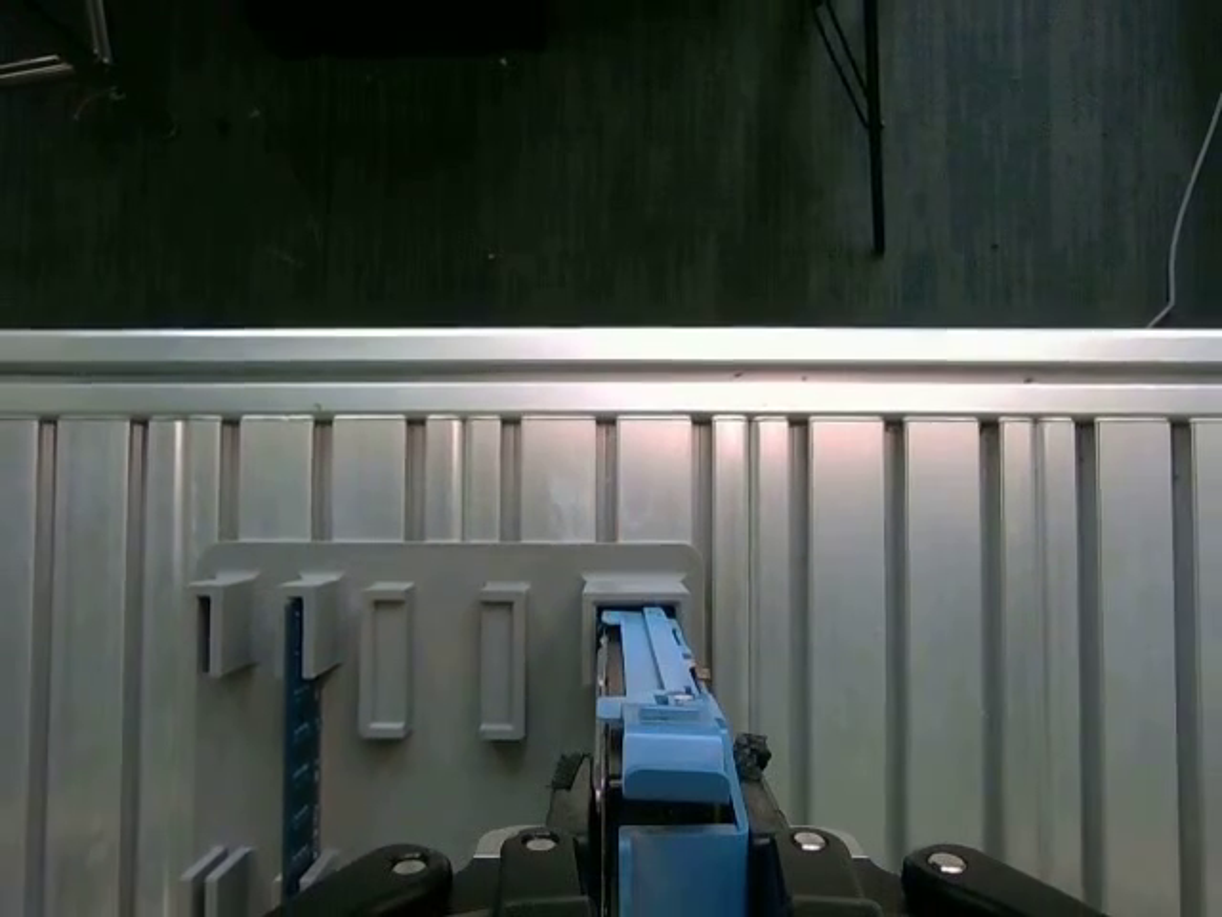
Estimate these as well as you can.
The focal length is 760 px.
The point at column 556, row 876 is 8.3 inches above the table.
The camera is 12.3 inches above the table.
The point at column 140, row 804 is 0.0 inches above the table.
